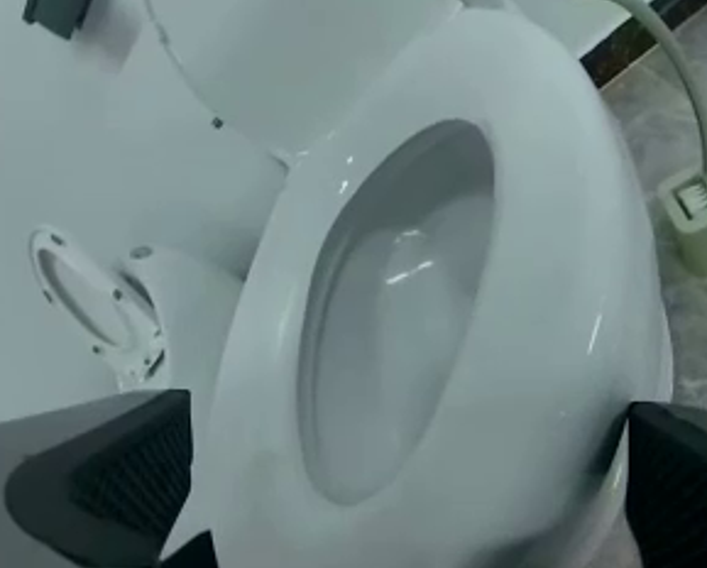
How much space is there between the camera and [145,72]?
2.364 ft

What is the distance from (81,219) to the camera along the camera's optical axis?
3.565 feet

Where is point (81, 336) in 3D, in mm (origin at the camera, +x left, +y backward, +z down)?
(715, -891, 157)

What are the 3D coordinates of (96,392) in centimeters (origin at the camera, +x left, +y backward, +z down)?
(91.4, -121.1, 40.8)

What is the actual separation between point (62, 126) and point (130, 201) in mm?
289

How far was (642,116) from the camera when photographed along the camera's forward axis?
1.699 ft

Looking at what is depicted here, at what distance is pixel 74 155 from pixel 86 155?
0.155 ft

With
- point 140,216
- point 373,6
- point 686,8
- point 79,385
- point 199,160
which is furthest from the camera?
point 79,385

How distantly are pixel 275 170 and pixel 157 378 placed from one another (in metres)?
0.586

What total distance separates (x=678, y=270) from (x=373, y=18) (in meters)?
0.510

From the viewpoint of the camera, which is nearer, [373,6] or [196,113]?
[373,6]

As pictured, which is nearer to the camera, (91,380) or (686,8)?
(686,8)

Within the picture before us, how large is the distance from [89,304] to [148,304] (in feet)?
0.807

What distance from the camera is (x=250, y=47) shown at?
0.409m

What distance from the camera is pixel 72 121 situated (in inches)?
32.37

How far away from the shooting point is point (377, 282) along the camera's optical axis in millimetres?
409

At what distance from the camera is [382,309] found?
1.306 ft

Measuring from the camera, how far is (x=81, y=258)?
692 millimetres

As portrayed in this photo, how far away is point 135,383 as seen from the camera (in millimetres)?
913

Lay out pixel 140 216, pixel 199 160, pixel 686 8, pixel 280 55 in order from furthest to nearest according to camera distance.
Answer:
1. pixel 140 216
2. pixel 199 160
3. pixel 686 8
4. pixel 280 55

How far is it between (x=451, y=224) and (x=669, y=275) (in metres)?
0.316

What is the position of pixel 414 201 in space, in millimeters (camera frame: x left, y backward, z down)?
(-69, -408, -93)

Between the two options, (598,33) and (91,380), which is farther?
(91,380)
